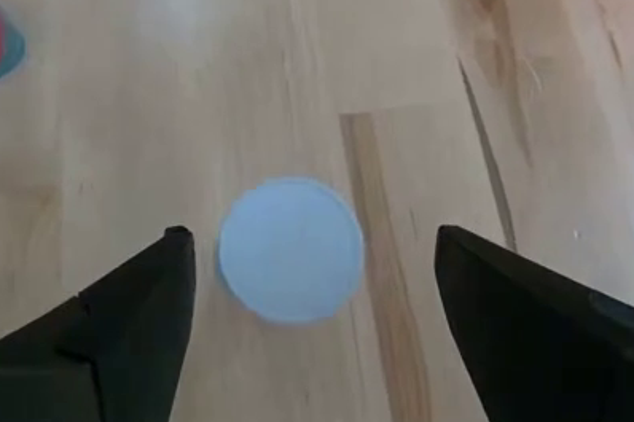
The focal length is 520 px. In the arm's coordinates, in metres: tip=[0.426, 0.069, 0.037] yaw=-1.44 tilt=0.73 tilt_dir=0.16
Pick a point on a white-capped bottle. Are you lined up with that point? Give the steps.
White-capped bottle: at (289, 249)
Where the gripper would land if it went straight down: (329, 253)
Error right in the image ≈ -0.008 m
Error up in the image ≈ -0.003 m
Image right, in the arm's axes = (cos(yaw), sin(yaw)) = (cos(-1.44), sin(-1.44)) = (0.130, -0.991)
Image up, in the arm's axes = (-sin(yaw), cos(yaw)) = (0.991, 0.130)
Move = error right × image right + error up × image up = -0.008 × (0.130, -0.991) + (-0.003) × (0.991, 0.130) = (-0.004, 0.008) m
New position = tip + move = (0.426, 0.069) + (-0.004, 0.008) = (0.422, 0.077) m
Length of the move = √((-0.004)² + 0.008²) = 0.009 m
Lined up (within 0.02 m)? 0.009 < 0.02, so yes
